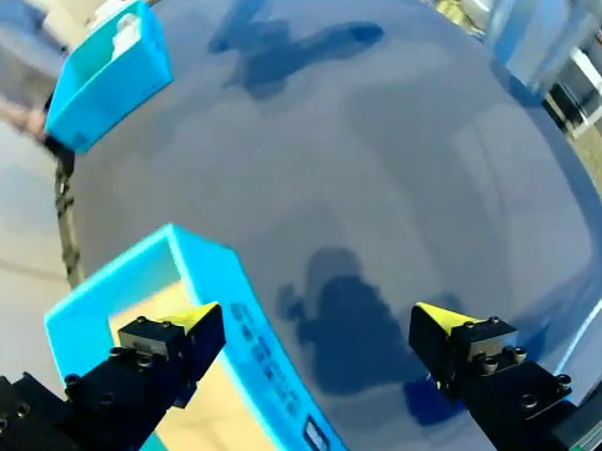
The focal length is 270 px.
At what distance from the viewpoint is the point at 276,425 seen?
179 mm

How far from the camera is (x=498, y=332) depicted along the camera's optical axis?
2.46 inches

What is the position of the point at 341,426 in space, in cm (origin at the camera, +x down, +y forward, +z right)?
(27.1, 27.6, 4.8)

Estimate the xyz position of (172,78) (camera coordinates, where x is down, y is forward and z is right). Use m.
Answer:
(-0.318, 0.469, -0.291)

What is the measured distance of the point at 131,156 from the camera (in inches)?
17.00

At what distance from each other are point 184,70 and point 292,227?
0.441 metres

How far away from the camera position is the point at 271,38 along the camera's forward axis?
452 millimetres

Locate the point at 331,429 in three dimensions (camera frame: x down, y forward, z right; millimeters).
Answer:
(270, 271, 34)

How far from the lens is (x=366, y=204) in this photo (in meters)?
0.341

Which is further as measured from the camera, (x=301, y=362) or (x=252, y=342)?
(x=301, y=362)

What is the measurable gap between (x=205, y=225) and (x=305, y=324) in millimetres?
197

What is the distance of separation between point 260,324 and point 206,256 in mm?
103

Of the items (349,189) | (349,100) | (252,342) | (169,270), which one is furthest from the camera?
(349,100)

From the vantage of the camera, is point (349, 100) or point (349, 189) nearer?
point (349, 189)

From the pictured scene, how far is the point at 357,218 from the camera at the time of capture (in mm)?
339

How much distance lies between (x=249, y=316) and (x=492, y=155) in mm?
418

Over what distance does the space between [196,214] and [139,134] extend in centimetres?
25.0

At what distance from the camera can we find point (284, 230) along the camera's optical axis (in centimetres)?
35.0

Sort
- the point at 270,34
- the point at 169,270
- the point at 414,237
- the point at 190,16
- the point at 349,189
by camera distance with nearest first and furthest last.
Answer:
the point at 169,270 → the point at 414,237 → the point at 349,189 → the point at 270,34 → the point at 190,16

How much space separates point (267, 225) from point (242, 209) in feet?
0.148

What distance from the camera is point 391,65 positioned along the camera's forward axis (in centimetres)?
39.1

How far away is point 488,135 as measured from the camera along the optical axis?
1.095ft

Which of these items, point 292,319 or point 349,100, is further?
point 349,100
